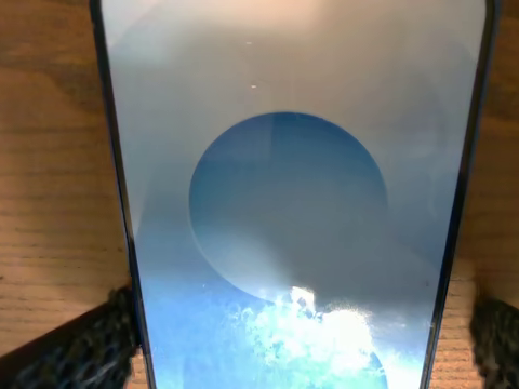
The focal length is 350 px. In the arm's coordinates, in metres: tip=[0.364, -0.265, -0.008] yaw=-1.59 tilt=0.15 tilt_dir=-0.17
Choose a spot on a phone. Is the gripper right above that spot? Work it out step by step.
Phone: at (294, 106)
Going straight down, the gripper lands at: (304, 319)
Error right in the image ~ -0.003 m
Error up in the image ~ 0.056 m
Image right, in the arm's axes = (cos(yaw), sin(yaw)) = (cos(-1.59), sin(-1.59)) = (-0.019, -1.000)
Image up, in the arm's axes = (-sin(yaw), cos(yaw)) = (1.000, -0.019)
Move = error right * image right + error up * image up = -0.003 * (-0.019, -1.000) + 0.056 * (1.000, -0.019) = (0.056, 0.002) m
Goal = tip + move = (0.364, -0.265) + (0.056, 0.002) = (0.420, -0.263) m
Length of the move = sqrt(0.056**2 + 0.002**2) = 0.056 m
Lined up (within 0.02 m)? 0.056 >= 0.02, so no
